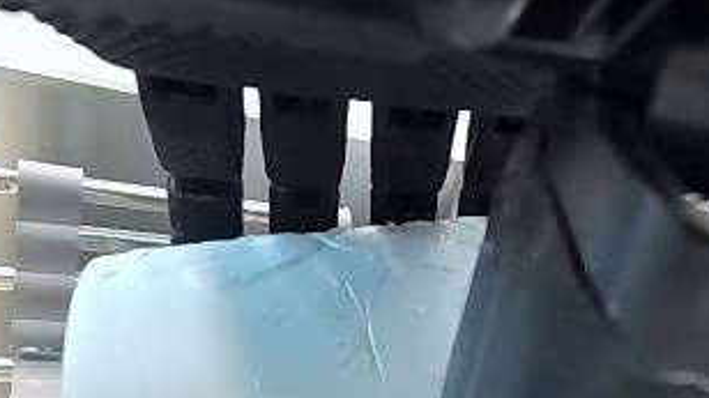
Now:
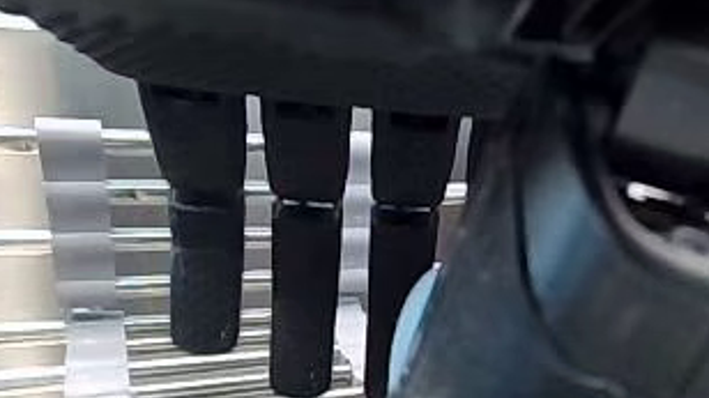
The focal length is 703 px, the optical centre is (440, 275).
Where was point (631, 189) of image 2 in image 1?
moved
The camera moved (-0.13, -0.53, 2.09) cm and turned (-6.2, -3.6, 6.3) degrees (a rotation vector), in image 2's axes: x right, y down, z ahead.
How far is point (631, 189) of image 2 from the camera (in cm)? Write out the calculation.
In image 1: it moved, so can't triangulate
Estimated depth ≈ 6.1 cm
